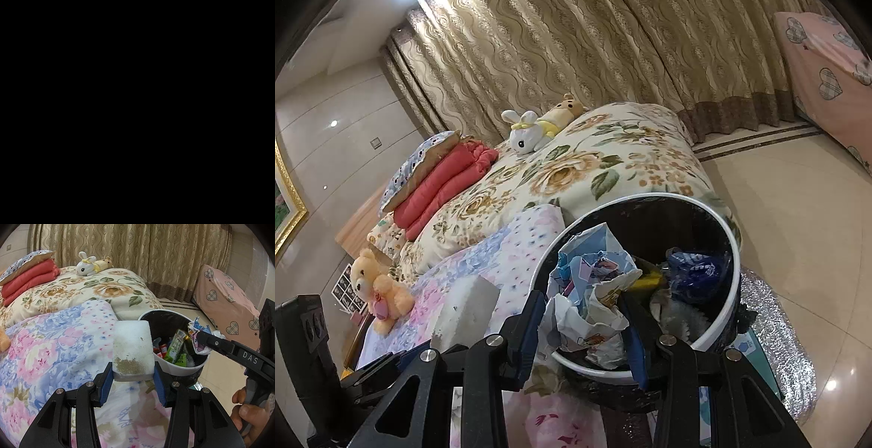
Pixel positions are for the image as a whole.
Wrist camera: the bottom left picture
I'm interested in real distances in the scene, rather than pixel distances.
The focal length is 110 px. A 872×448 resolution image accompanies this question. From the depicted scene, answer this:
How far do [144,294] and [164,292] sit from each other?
131.6cm

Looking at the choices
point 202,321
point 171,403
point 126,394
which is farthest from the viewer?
point 202,321

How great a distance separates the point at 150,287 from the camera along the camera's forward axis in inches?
58.37

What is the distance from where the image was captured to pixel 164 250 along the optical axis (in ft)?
3.511

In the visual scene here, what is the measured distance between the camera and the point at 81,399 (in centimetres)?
5.8

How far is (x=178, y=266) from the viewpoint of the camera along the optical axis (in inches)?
48.15

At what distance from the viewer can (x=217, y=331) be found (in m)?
0.132

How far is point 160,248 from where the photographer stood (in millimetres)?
1073

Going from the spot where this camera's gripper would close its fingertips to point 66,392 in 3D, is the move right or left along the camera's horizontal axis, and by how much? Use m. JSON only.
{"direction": "left", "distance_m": 0.054}

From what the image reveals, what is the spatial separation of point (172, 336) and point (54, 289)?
2.044 feet

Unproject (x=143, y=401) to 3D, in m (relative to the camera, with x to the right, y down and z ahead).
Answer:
(0.020, 0.109, 0.156)

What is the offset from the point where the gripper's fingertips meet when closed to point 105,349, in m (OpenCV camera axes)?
(-0.059, -0.007, 0.096)

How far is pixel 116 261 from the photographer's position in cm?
116.7

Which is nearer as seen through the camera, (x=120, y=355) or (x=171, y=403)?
(x=171, y=403)

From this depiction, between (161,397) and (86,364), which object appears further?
(86,364)

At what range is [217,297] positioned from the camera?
1079 mm

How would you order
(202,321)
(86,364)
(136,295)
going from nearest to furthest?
(86,364) → (136,295) → (202,321)

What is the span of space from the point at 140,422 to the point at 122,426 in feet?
0.098

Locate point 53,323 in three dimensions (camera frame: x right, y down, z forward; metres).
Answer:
(-0.257, -0.044, 0.277)

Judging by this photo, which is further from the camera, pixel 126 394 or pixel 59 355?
pixel 59 355

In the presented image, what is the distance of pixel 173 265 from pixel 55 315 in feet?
5.380

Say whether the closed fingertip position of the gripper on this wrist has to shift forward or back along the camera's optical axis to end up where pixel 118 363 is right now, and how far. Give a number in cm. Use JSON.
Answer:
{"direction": "back", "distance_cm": 2.2}

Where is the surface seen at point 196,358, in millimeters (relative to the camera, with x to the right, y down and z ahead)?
(182, 59, 257)

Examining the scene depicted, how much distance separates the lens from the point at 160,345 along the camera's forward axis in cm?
33.2

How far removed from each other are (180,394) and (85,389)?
0.231 feet

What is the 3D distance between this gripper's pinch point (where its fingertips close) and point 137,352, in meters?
0.023

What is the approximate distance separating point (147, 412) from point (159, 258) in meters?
1.666
